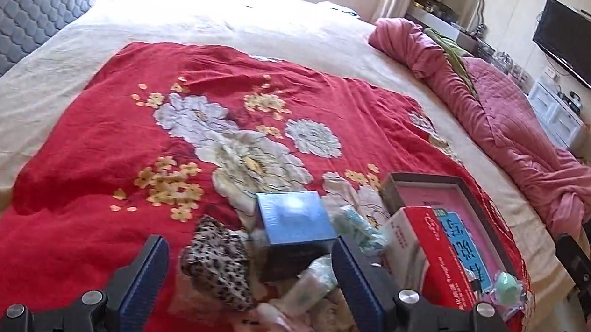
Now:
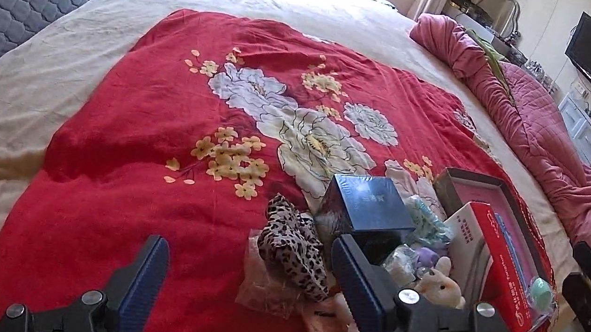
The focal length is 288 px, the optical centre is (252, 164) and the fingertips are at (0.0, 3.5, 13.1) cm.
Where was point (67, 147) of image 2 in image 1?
[30, 185]
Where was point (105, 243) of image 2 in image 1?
[61, 266]
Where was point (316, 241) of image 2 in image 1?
[239, 256]
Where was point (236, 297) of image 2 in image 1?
[168, 308]
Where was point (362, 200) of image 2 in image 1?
[282, 216]
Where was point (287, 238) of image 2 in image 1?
[201, 255]
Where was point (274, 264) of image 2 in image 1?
[194, 279]
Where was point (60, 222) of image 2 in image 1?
[25, 250]
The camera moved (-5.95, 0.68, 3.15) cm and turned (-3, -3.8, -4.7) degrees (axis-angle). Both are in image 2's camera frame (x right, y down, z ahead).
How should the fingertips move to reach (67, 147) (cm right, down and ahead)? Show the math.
In image 1: (30, 185)
Lens distortion: too large to triangulate
Depth by eye ~ 26.9 cm
Right of the camera ~ -20.4 cm
Down from the camera ~ -1.8 cm
Offset = (right, down, depth) - fingertips = (-20.4, -1.8, 26.9) - (0.0, 3.5, 13.1) = (-20.4, -5.3, 13.8) cm
Would closing now pinch that exact spot? no
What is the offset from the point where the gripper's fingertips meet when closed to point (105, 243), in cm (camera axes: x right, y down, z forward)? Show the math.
In image 1: (61, 266)
Lens distortion: too large to triangulate
Depth by eye ~ 21.8 cm
Right of the camera ~ -12.7 cm
Down from the camera ~ 6.9 cm
Offset = (right, down, depth) - fingertips = (-12.7, 6.9, 21.8) - (0.0, 3.5, 13.1) = (-12.7, 3.4, 8.7) cm
Would closing now pinch that exact spot? no
